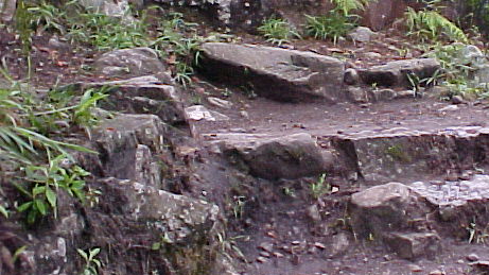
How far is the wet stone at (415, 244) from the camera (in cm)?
316.0
